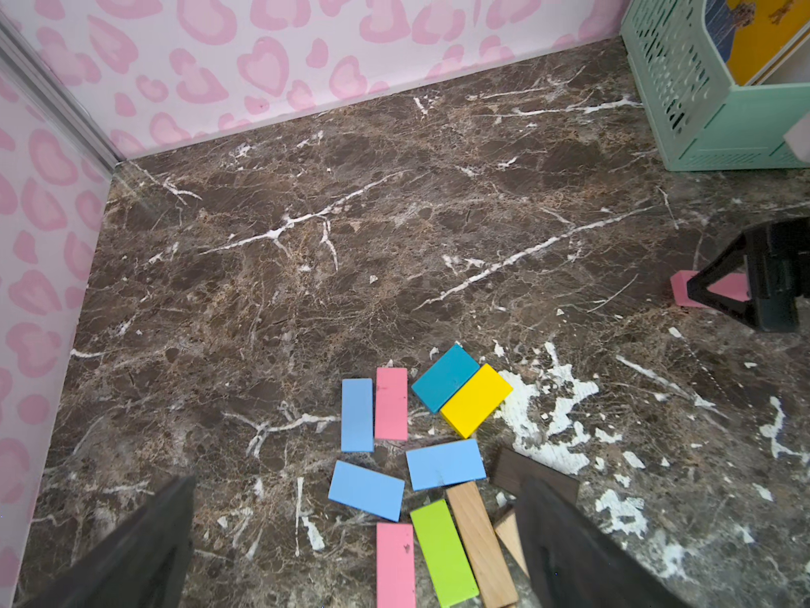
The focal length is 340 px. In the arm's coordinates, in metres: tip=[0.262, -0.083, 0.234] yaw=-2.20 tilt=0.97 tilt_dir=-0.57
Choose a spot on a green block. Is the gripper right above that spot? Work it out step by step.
Green block: at (451, 573)
Where the gripper would land: (379, 499)
Gap right in the image ~ 0.052 m
Gap up in the image ~ -0.045 m
Image right, in the arm's axes = (cos(yaw), sin(yaw)) = (cos(-2.20), sin(-2.20)) = (-0.589, -0.808)
Image up, in the arm's axes = (-sin(yaw), cos(yaw)) = (0.808, -0.589)
Move = gap right * image right + gap up * image up = 0.052 * (-0.589, -0.808) + (-0.045) * (0.808, -0.589) = (-0.067, -0.016) m
Target = tip + move = (0.262, -0.083) + (-0.067, -0.016) = (0.195, -0.099) m
Length of the move = sqrt((-0.067)**2 + (-0.016)**2) = 0.069 m
Lined up (within 0.02 m)? 0.069 >= 0.02, so no
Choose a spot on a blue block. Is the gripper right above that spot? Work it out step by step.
Blue block: at (363, 488)
Where the gripper would land: (379, 499)
Gap right in the image ~ -0.014 m
Gap up in the image ~ 0.007 m
Image right, in the arm's axes = (cos(yaw), sin(yaw)) = (cos(-2.20), sin(-2.20)) = (-0.589, -0.808)
Image up, in the arm's axes = (-sin(yaw), cos(yaw)) = (0.808, -0.589)
Move = gap right * image right + gap up * image up = -0.014 * (-0.589, -0.808) + 0.007 * (0.808, -0.589) = (0.014, 0.007) m
Target = tip + move = (0.262, -0.083) + (0.014, 0.007) = (0.276, -0.076) m
Length of the move = sqrt(0.014**2 + 0.007**2) = 0.016 m
Lined up (within 0.02 m)? 0.016 < 0.02, so yes
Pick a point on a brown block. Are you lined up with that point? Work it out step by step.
Brown block: at (491, 573)
Where the gripper would land: (379, 499)
Gap right in the image ~ 0.080 m
Gap up in the image ~ -0.045 m
Image right, in the arm's axes = (cos(yaw), sin(yaw)) = (cos(-2.20), sin(-2.20)) = (-0.589, -0.808)
Image up, in the arm's axes = (-sin(yaw), cos(yaw)) = (0.808, -0.589)
Move = gap right * image right + gap up * image up = 0.080 * (-0.589, -0.808) + (-0.045) * (0.808, -0.589) = (-0.083, -0.038) m
Target = tip + move = (0.262, -0.083) + (-0.083, -0.038) = (0.179, -0.121) m
Length of the move = sqrt((-0.083)**2 + (-0.038)**2) = 0.091 m
Lined up (within 0.02 m)? 0.091 >= 0.02, so no
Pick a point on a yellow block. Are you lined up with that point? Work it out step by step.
Yellow block: at (488, 389)
Where the gripper would land: (379, 499)
Gap right in the image ~ 0.099 m
Gap up in the image ~ 0.080 m
Image right, in the arm's axes = (cos(yaw), sin(yaw)) = (cos(-2.20), sin(-2.20)) = (-0.589, -0.808)
Image up, in the arm's axes = (-sin(yaw), cos(yaw)) = (0.808, -0.589)
Move = gap right * image right + gap up * image up = 0.099 * (-0.589, -0.808) + 0.080 * (0.808, -0.589) = (0.006, -0.127) m
Target = tip + move = (0.262, -0.083) + (0.006, -0.127) = (0.268, -0.210) m
Length of the move = sqrt(0.006**2 + (-0.127)**2) = 0.127 m
Lined up (within 0.02 m)? 0.127 >= 0.02, so no
